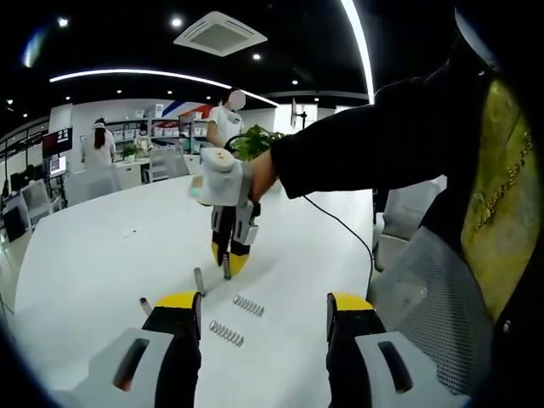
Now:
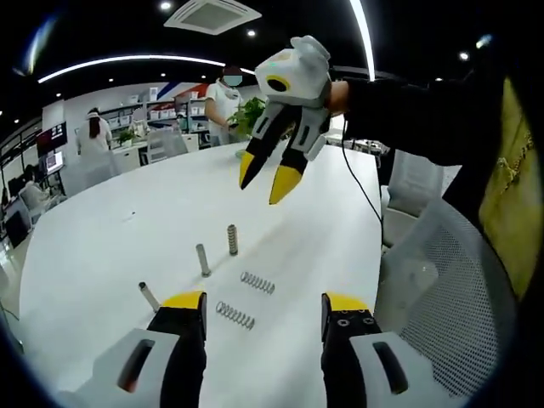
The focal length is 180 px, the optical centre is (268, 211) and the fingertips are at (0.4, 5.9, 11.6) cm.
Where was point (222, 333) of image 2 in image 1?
[214, 349]
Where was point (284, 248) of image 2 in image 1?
[275, 275]
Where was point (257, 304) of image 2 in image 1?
[247, 325]
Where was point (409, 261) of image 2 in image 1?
[397, 285]
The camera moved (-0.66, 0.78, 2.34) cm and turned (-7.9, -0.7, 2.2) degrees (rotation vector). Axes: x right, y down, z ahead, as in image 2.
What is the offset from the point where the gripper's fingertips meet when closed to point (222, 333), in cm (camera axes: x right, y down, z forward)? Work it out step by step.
Same point in image 1: (214, 349)
Lens distortion: too large to triangulate
Estimated depth ~ 17.8 cm
Right of the camera ~ -5.5 cm
Down from the camera ~ 14.8 cm
From the fingertips = (right, down, depth) - fingertips = (-5.5, 14.8, 17.8) - (0.4, 5.9, 11.6) = (-5.9, 8.9, 6.2) cm
Between the fingers? no
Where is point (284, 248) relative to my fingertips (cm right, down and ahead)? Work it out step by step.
Same point in image 1: (275, 275)
Lens distortion: small
With the camera's turn undone = (275, 275) rotated by (7.9, 0.7, -2.2) degrees = (279, 248)
Disparity in x = 279 - 284 = -5 px, too small to triangulate
Estimated depth ~ 32.8 cm
Right of the camera = (x - centre x) * depth / focal length = (284 - 268) * 32.8 / 180 = 2.9 cm
Down from the camera = (y - centre y) * depth / focal length = (248 - 211) * 32.8 / 180 = 6.7 cm
From the fingertips = (right, down, depth) - fingertips = (2.9, 6.7, 32.8) - (0.4, 5.9, 11.6) = (2.5, 0.8, 21.2) cm
Between the fingers? no
